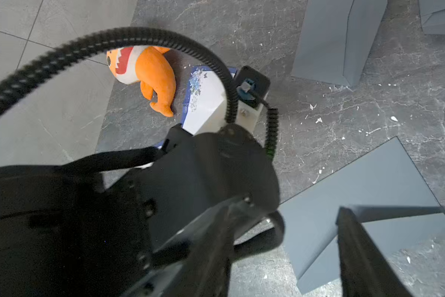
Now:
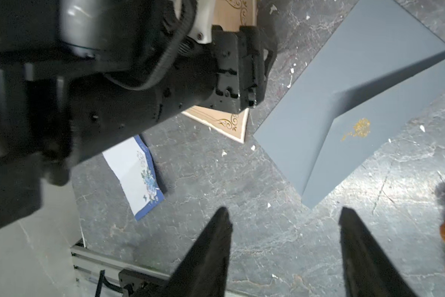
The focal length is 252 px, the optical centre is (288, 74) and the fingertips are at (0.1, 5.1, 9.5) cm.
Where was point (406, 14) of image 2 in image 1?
[414, 168]
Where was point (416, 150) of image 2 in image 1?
[400, 275]
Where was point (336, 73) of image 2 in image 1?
[354, 189]
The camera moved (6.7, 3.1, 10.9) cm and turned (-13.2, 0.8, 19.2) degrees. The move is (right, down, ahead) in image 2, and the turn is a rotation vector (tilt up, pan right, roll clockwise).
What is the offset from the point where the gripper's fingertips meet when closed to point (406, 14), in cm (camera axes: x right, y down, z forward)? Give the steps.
Same point in image 1: (414, 168)
Lens distortion: small, but non-square pixels can throw off triangulation
Estimated depth ≈ 23.6 cm
Right of the camera ≈ 11.1 cm
Down from the camera ≈ -5.3 cm
Offset = (right, down, depth) - fingertips = (11.1, -5.3, 23.6) - (0.1, 5.1, 9.5) = (11.0, -10.4, 14.1) cm
Would closing now pinch that exact spot? no
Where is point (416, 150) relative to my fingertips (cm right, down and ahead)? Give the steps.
Same point in image 1: (400, 275)
Lens distortion: small, but non-square pixels can throw off triangulation
Estimated depth ≈ 24.4 cm
Right of the camera ≈ 12.4 cm
Down from the camera ≈ 6.8 cm
Offset = (right, down, depth) - fingertips = (12.4, 6.8, 24.4) - (0.1, 5.1, 9.5) = (12.3, 1.7, 14.9) cm
Would closing now pinch that exact spot? no
